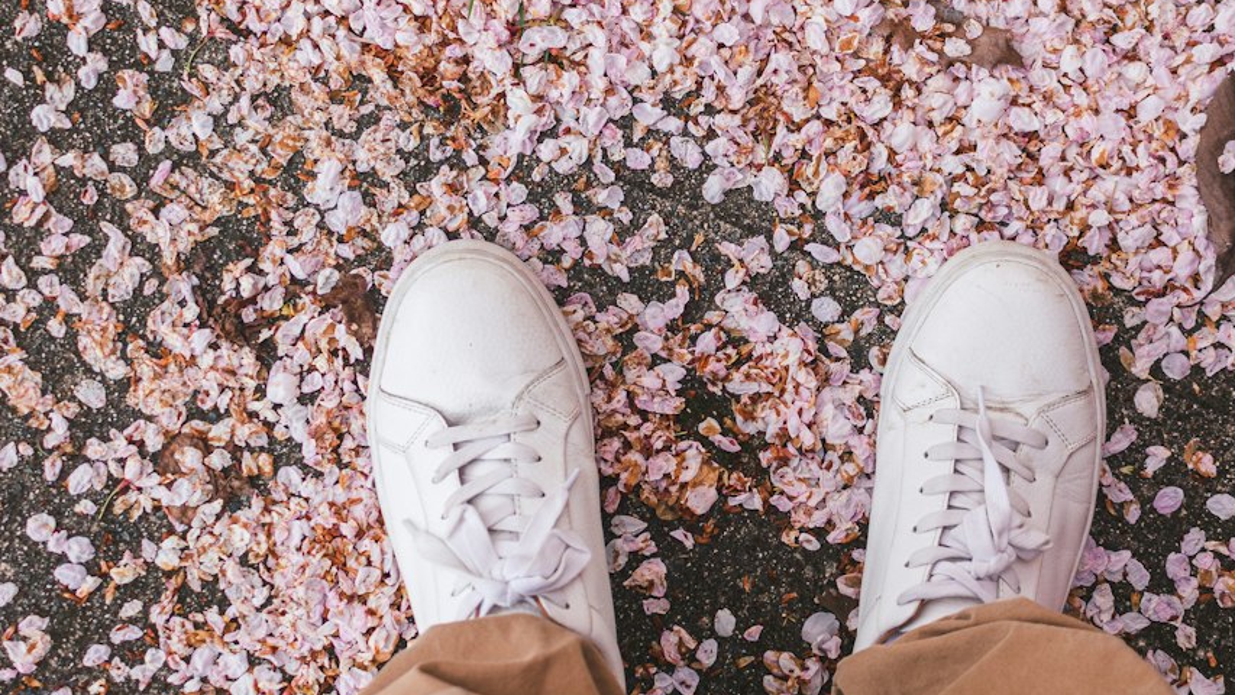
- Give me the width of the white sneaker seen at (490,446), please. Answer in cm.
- 10.5 centimetres
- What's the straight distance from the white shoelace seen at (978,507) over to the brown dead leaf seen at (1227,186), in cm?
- 19.7 centimetres
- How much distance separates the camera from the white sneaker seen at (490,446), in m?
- 0.758 metres
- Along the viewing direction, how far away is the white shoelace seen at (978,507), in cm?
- 75.4 centimetres
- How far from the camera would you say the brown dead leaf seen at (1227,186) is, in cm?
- 76.9 centimetres
